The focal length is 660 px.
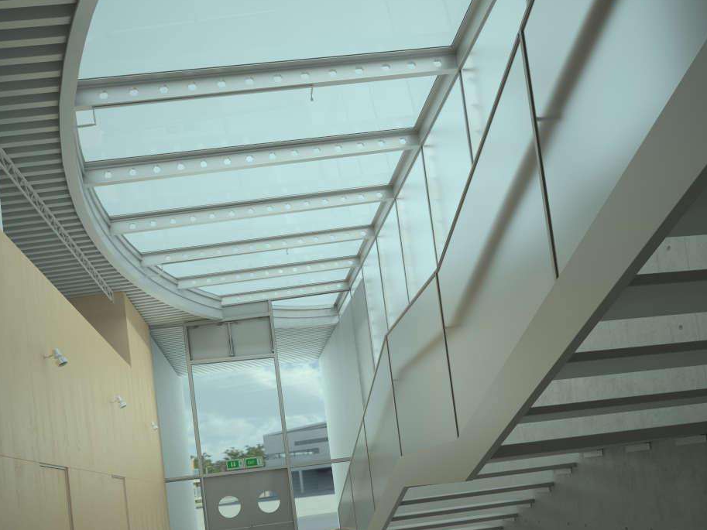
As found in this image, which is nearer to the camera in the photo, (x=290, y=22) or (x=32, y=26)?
(x=32, y=26)

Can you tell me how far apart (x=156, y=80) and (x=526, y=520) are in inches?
235

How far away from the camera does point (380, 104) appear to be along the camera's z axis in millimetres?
9055

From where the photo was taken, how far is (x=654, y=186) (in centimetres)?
194

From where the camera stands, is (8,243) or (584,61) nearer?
(584,61)

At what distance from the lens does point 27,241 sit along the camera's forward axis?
31.3 ft

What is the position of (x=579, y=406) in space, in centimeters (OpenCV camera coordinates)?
(109, 66, 311)

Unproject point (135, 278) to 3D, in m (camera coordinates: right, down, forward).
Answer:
(-3.75, 0.24, 11.68)

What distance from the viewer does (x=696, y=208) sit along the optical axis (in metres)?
2.11

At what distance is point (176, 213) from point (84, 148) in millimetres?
2295

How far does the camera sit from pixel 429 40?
8.02m

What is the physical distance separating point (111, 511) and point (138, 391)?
4.10 metres

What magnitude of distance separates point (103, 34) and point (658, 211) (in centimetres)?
615

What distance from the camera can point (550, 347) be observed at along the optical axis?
2538 millimetres

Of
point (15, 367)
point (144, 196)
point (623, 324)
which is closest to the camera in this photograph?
point (623, 324)

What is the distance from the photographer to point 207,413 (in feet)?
48.3

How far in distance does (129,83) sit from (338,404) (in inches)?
368

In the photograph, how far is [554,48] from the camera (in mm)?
2576

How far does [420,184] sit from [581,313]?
772 centimetres

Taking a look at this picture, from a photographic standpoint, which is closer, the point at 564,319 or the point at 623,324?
the point at 564,319

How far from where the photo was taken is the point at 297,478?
14.5m

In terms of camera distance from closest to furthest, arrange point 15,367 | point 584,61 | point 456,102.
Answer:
point 584,61 → point 15,367 → point 456,102

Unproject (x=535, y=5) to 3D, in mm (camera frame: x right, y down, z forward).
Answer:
(659, -900, 2730)
